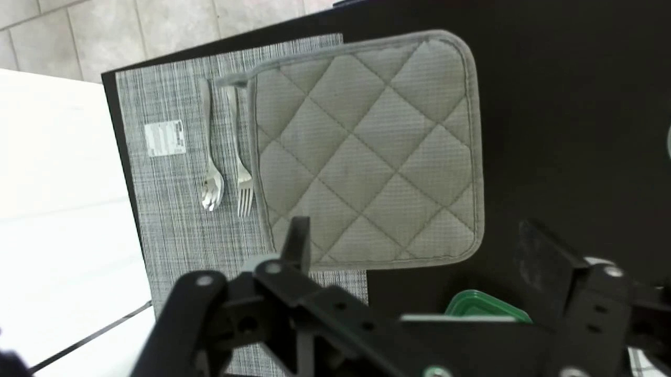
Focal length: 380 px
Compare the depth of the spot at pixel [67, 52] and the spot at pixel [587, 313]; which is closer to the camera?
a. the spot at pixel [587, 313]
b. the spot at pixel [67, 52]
a

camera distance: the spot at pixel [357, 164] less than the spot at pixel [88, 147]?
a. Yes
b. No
a

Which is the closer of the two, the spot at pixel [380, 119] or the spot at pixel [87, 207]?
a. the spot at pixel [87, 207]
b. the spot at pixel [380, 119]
b

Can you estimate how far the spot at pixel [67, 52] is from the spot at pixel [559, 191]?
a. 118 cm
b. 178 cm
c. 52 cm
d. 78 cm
b

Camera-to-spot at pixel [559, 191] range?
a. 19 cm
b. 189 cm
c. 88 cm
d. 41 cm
d

